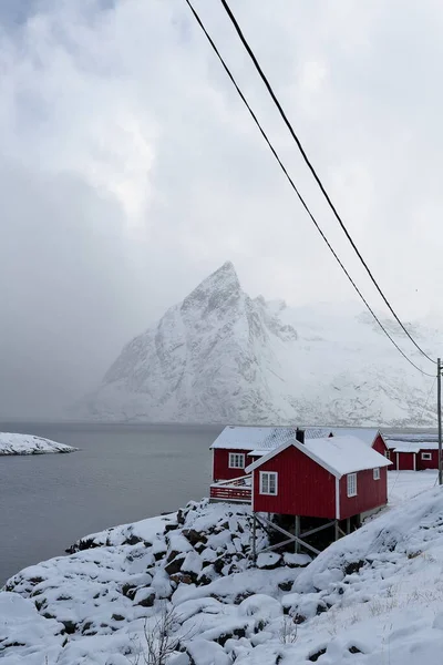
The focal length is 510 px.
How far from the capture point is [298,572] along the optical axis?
26.7 meters

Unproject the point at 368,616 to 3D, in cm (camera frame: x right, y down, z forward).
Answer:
(303, 587, 1058)

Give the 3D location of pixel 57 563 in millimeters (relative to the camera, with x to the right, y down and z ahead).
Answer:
(-9516, 13361, 29609)

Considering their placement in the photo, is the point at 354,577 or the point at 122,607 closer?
the point at 354,577

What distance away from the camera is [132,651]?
625 inches

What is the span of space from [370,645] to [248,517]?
25.8 metres

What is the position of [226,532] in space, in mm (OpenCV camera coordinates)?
(307, 12330, 31562)

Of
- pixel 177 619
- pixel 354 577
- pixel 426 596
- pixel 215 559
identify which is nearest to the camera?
pixel 426 596

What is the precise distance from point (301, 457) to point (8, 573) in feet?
66.2

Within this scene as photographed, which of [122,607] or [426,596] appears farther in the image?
[122,607]

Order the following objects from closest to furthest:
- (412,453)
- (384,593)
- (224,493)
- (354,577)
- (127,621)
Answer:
1. (384,593)
2. (354,577)
3. (127,621)
4. (224,493)
5. (412,453)

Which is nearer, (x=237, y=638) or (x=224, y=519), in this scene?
(x=237, y=638)

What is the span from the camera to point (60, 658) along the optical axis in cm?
1616

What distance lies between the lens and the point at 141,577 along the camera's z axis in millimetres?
27984

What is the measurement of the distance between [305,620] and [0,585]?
2297 centimetres

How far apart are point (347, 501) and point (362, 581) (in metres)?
14.7

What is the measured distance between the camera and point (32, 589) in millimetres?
26156

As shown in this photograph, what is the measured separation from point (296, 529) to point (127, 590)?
32.2 feet

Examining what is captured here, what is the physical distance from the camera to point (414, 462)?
57062 millimetres

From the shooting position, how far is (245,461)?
43.7 m

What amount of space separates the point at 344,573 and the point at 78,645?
9.27 meters

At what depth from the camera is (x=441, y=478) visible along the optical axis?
35188mm

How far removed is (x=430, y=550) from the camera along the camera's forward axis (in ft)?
51.4
